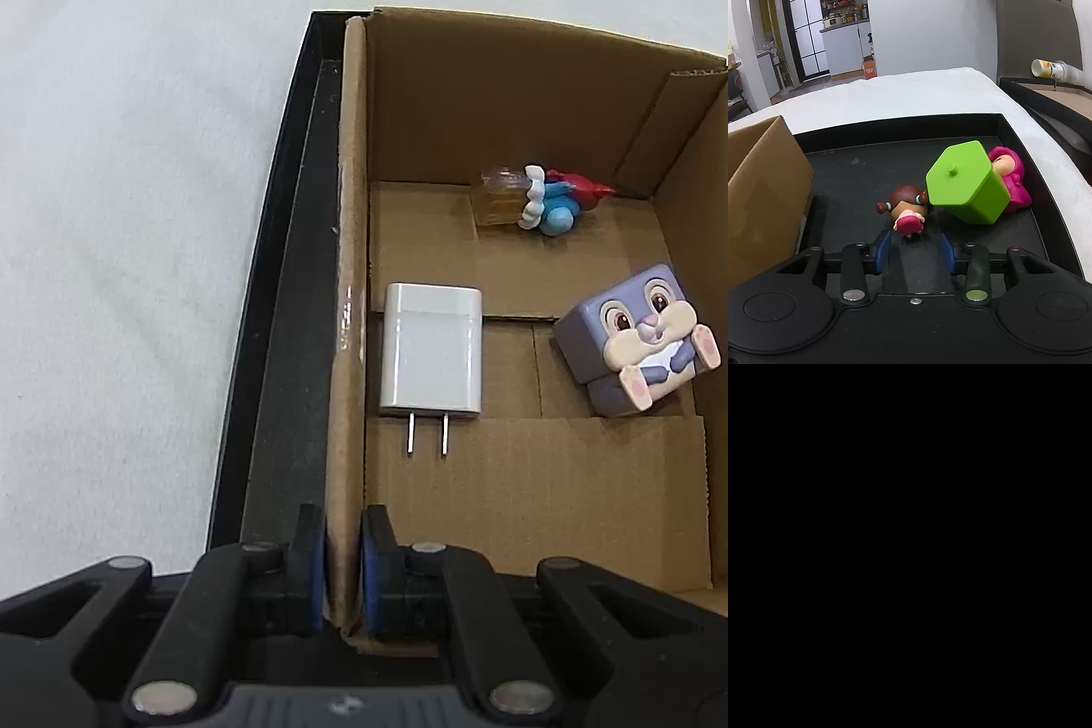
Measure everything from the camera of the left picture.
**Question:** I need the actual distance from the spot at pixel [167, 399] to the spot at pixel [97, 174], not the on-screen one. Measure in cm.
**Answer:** 13.8

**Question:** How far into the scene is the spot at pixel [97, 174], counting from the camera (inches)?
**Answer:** 11.5

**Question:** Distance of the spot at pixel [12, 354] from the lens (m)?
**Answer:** 0.254

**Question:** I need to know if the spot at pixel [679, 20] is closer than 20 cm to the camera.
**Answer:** No

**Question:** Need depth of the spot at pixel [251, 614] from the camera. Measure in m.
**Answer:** 0.093

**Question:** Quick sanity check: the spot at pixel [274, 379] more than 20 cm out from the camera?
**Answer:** Yes

